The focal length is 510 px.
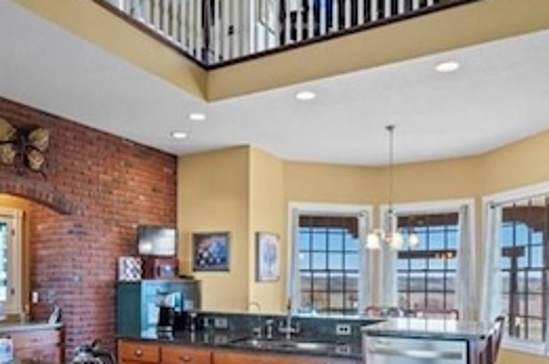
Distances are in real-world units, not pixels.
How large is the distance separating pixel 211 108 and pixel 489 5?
243cm

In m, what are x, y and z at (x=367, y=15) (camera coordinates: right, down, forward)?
(0.76, -1.30, 4.51)

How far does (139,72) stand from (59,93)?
3.07ft

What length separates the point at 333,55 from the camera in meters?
4.20

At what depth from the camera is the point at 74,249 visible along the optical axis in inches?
206

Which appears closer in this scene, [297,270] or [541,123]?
[541,123]

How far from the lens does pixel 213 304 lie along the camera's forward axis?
6.08m

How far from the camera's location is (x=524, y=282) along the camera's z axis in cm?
582

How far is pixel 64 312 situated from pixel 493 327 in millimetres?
4028

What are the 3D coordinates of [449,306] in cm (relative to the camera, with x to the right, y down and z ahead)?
(231, 168, 654)

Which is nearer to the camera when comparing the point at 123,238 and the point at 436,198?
the point at 123,238

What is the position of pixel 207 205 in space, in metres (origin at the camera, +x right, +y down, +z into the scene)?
(-0.83, 0.34, 6.37)

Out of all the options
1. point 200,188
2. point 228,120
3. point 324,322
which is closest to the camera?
point 324,322

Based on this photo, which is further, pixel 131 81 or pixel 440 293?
pixel 440 293

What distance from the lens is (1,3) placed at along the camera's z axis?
3.21m

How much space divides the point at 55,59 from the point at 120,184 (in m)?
2.13

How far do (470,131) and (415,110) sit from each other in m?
1.06

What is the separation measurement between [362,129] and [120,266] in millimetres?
3054

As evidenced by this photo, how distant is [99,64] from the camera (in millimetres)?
3999

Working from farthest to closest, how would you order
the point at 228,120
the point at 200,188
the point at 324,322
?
the point at 200,188, the point at 228,120, the point at 324,322

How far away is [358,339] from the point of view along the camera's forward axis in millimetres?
3677

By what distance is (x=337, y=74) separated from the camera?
417cm

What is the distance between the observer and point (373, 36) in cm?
404
